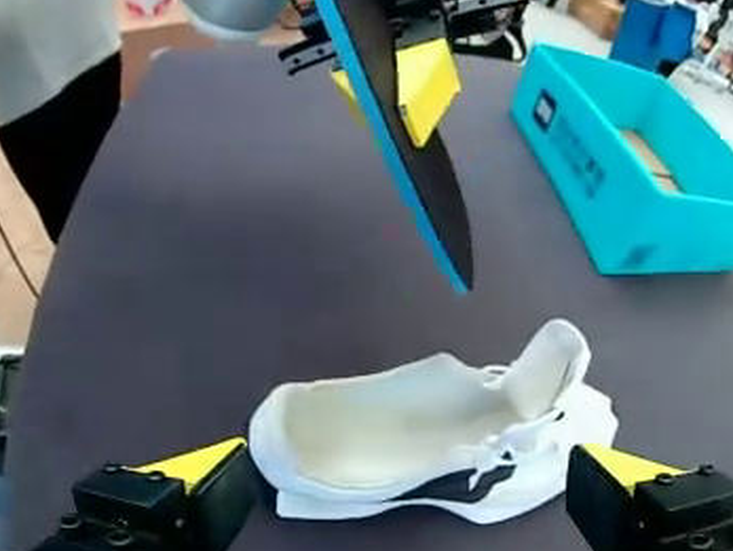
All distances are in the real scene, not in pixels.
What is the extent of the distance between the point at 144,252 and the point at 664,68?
3.865 metres

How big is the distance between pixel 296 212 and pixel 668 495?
469 mm

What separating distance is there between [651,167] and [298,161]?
1.965ft

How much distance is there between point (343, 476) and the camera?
0.282m

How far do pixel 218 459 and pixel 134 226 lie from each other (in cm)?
44.9

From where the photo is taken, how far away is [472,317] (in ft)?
1.411

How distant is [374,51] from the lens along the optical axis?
0.423ft

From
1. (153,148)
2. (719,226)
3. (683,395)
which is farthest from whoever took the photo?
(153,148)

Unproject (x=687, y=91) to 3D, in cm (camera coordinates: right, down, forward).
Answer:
(302.8, -182.2, 319.6)

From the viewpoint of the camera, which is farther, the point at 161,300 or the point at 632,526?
the point at 161,300

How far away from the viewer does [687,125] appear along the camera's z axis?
594 millimetres

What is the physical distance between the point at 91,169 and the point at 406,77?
0.541 m

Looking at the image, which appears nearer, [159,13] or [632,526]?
[632,526]

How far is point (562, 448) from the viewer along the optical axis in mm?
277

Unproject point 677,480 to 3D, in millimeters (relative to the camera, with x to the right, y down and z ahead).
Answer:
(62, 42, 67)

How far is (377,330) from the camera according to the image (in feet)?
1.351

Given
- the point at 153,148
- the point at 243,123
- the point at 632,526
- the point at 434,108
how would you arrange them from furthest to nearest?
the point at 243,123 > the point at 153,148 > the point at 434,108 > the point at 632,526

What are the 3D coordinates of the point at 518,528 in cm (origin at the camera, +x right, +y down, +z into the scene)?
(11.8, 20.5, 30.2)

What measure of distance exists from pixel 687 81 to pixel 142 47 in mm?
4779

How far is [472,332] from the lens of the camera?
1.375 ft

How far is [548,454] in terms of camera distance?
27.8cm

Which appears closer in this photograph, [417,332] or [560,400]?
[560,400]

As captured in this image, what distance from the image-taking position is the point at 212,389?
35.7cm
